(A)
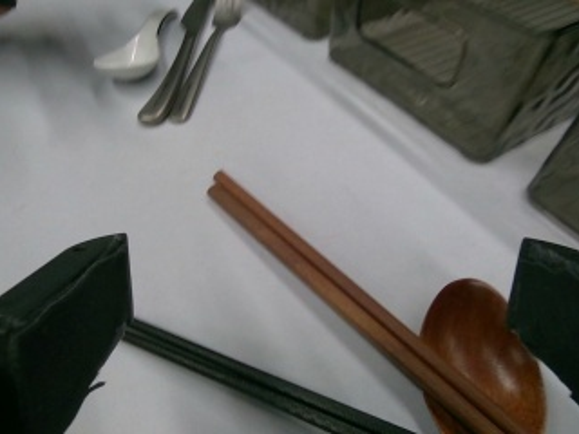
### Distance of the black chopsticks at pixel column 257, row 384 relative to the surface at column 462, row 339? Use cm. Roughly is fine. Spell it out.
Eight centimetres

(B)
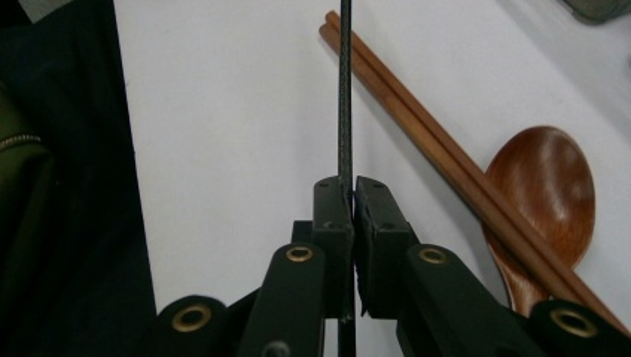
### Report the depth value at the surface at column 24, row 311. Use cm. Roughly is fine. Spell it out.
Twenty-two centimetres

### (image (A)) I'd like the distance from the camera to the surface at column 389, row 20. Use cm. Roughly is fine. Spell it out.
Twenty-three centimetres

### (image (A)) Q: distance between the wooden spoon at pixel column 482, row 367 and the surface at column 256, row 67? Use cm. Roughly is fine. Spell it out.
Twenty-five centimetres

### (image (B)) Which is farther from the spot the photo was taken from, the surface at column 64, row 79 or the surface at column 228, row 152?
The surface at column 64, row 79

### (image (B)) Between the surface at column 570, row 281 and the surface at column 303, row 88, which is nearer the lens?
The surface at column 570, row 281

